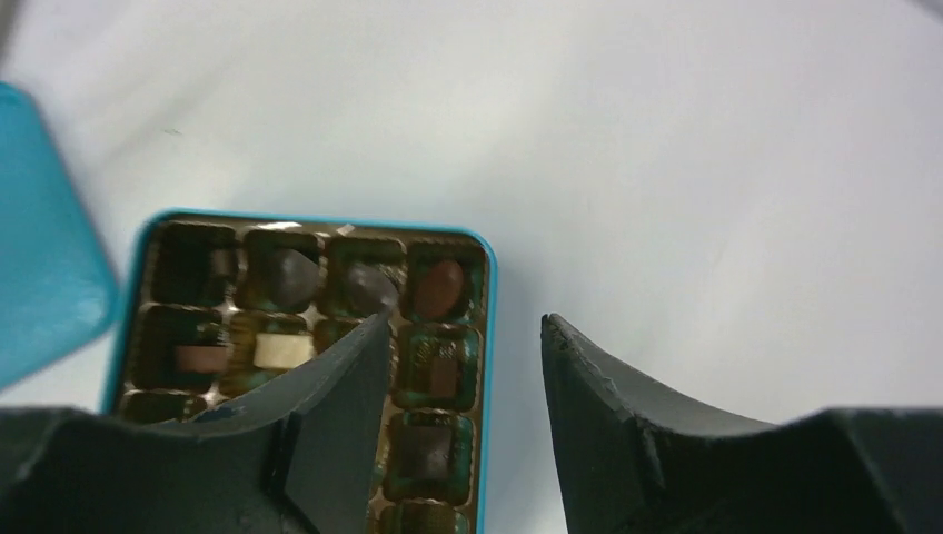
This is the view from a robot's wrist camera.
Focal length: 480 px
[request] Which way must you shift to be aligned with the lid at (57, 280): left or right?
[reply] left
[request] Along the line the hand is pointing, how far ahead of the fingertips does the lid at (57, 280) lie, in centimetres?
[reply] 9.4 cm
